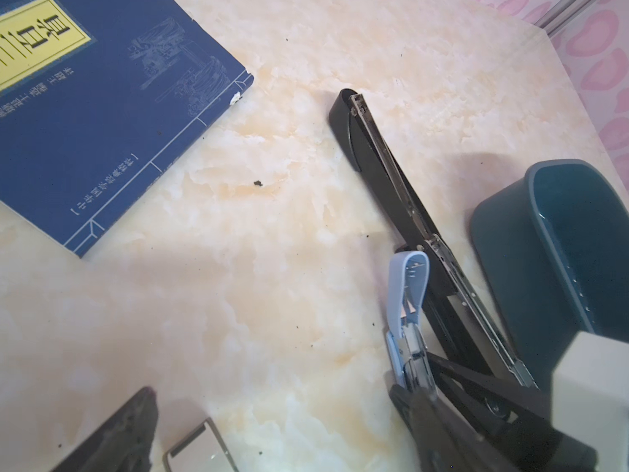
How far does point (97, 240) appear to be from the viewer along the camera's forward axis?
6.08 inches

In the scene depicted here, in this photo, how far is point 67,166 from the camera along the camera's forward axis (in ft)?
0.48

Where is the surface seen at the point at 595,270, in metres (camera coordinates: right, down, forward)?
(0.311, 0.037, 0.357)

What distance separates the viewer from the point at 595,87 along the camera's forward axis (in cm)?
61.8

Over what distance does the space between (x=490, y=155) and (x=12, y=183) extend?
18.05 inches

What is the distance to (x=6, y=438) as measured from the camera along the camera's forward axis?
113mm

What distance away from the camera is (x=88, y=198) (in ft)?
0.49

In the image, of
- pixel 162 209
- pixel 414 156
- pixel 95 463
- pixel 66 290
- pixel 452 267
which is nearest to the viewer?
pixel 95 463

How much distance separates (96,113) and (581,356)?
0.878 ft

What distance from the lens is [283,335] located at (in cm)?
18.9

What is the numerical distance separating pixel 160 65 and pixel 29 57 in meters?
0.07

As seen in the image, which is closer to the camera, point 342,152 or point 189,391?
point 189,391

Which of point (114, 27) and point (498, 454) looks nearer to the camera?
point (498, 454)

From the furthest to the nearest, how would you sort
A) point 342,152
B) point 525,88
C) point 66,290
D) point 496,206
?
point 525,88
point 496,206
point 342,152
point 66,290

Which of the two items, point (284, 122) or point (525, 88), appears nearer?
point (284, 122)

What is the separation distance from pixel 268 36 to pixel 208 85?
0.10 metres

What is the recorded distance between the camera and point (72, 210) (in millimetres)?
143

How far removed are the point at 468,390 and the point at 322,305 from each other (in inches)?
4.63

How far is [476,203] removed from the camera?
33.9 cm

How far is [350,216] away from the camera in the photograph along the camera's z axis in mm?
250

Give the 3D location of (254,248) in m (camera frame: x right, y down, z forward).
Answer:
(-0.044, 0.009, 0.199)

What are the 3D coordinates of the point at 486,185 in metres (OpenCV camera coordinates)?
(0.198, -0.054, 0.359)

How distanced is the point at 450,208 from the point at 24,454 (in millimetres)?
361
